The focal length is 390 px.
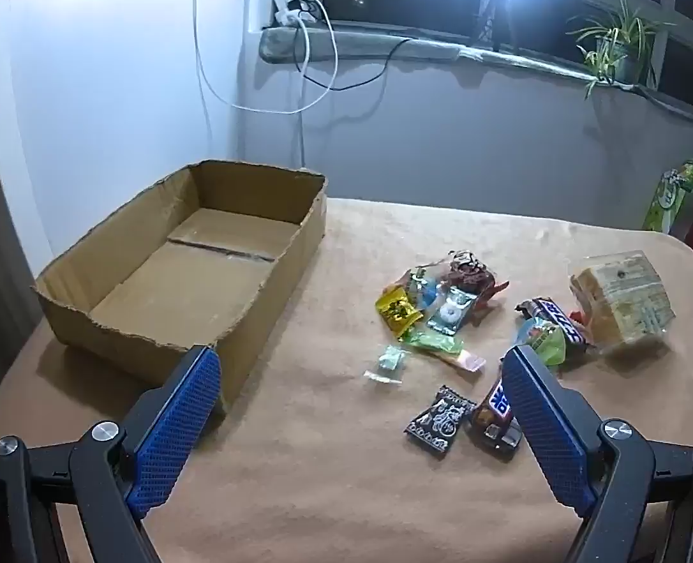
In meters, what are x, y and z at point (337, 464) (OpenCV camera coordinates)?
(-0.006, 0.109, 0.216)

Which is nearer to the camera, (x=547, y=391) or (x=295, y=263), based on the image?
(x=547, y=391)

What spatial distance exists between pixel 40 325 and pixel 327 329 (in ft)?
0.865

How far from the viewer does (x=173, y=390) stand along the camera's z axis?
8.7cm

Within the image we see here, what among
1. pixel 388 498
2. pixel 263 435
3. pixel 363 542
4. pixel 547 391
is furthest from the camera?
pixel 263 435

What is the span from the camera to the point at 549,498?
19.3 centimetres

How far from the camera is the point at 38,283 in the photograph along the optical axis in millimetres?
226

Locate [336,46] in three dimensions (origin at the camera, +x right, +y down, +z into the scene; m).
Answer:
(-0.024, -0.481, 0.708)

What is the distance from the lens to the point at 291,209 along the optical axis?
419mm

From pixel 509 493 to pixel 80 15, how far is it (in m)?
0.526

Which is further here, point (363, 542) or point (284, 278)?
point (284, 278)

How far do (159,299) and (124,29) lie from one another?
31.4cm

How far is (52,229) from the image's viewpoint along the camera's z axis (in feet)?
0.974

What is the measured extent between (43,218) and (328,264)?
28.4cm

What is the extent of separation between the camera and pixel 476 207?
2.956 ft

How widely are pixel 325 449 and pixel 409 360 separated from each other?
0.096m

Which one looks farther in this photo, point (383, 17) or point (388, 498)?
point (383, 17)

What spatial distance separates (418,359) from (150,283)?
0.792 ft

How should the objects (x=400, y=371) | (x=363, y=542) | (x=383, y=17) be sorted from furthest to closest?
(x=383, y=17) → (x=400, y=371) → (x=363, y=542)

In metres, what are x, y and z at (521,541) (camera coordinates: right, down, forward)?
(0.096, 0.152, 0.172)

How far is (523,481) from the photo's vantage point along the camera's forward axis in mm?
205

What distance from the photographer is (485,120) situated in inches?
30.59

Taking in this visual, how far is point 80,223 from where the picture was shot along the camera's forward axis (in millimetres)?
342
